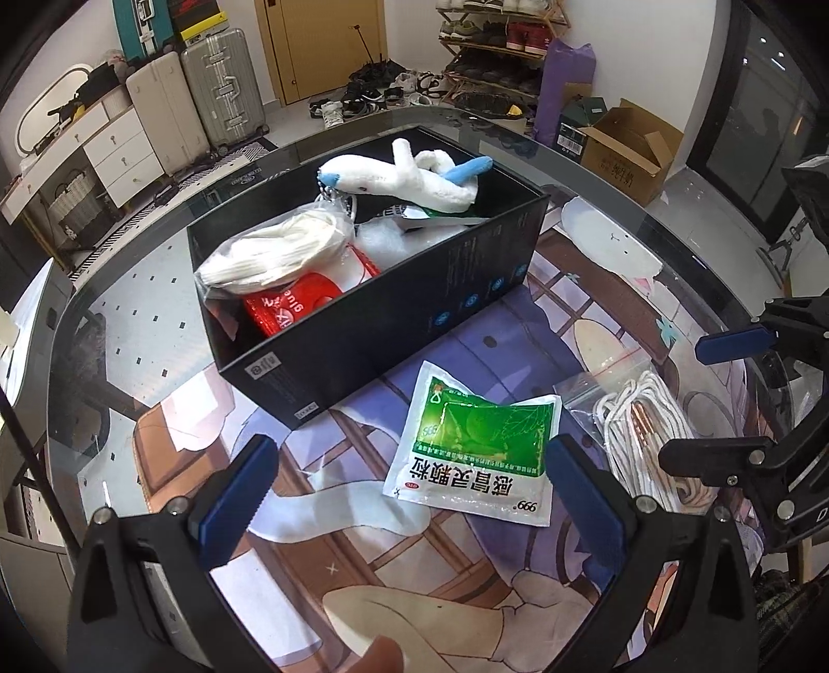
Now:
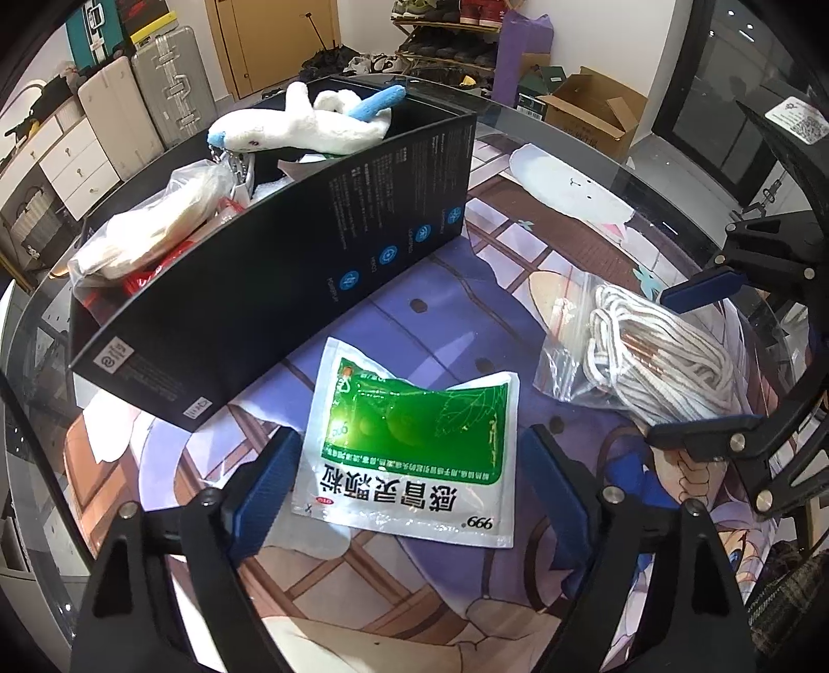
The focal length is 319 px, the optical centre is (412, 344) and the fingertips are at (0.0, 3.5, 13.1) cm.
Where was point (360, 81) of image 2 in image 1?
[448, 138]
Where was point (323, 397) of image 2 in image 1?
[418, 406]
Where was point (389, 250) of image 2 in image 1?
[473, 296]
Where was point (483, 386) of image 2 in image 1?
[537, 404]
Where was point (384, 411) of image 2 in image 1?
[464, 418]
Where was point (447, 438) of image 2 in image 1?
[509, 440]
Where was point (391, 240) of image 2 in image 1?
[476, 290]
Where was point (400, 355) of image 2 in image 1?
[476, 379]
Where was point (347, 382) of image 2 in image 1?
[438, 396]
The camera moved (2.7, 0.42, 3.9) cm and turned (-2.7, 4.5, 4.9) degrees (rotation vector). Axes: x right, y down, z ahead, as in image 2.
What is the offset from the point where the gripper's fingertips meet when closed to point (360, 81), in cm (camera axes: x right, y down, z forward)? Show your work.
Match in image 1: (448, 138)
Lens distortion: too large to triangulate
Depth by eye: about 13.0 cm
Right of the camera: about -2.9 cm
Down from the camera: about -14.6 cm
Offset = (right, down, depth) - fingertips = (-2.9, -14.6, 13.0) - (0.0, 3.5, 13.1) = (-2.9, -18.1, -0.1) cm
If I closed now, would that point be between the fingertips? no
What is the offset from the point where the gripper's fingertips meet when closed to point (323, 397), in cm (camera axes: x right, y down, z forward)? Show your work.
Match in image 1: (418, 406)
Lens distortion: small
Without the rotation = (418, 406) rotated by (2.7, -4.5, -4.9) degrees = (398, 391)
Parallax in x = 398 - 323 = 75 px
Pixels from centre = 398 - 412 = -14 px
Depth = (focal length * move right - pixels from centre * move ahead) / parallax = (319 * 2.7 - (-14) * 3.9) / 75 = (861.3 - (-54.6)) / 75 = 915.9 / 75 = 12.2 cm
Right of the camera = (x - centre x) * depth / focal length = (323 - 412) * 12.2 / 319 = -3.4 cm
Down from the camera = (y - centre y) * depth / focal length = (397 - 344) * 12.2 / 319 = 2.0 cm
Offset = (right, down, depth) - fingertips = (-3.4, 2.0, 12.2) - (0.0, 3.5, 13.1) = (-3.4, -1.5, -0.9) cm
If I closed now, would that point be between the fingertips? maybe
